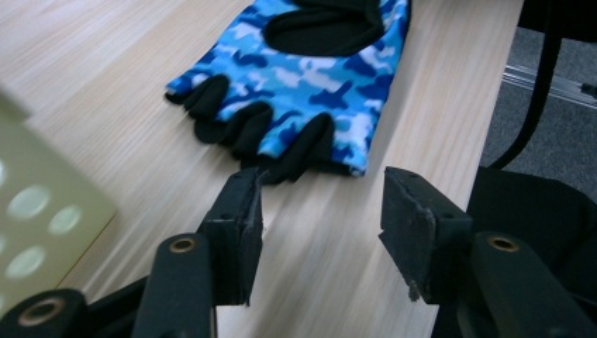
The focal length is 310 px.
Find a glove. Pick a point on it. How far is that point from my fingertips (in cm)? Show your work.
Where the fingertips would meet: pixel (324, 189), depth ≈ 11.4 cm
Glove: pixel (282, 92), depth ≈ 14.5 cm
Forward = object depth - fingertip depth = 14.5 - 11.4 = 3.1 cm
Right of the fingertips ≈ -1.7 cm
Down from the fingertips ≈ -4.4 cm
Distance = sqrt(forward^2 + right^2 + down^2) = sqrt(3.1^2 + (-1.7)^2 + (-4.4)^2) = 5.6 cm
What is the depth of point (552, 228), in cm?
22.7
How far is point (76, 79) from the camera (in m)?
0.160
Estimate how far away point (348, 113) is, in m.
0.138
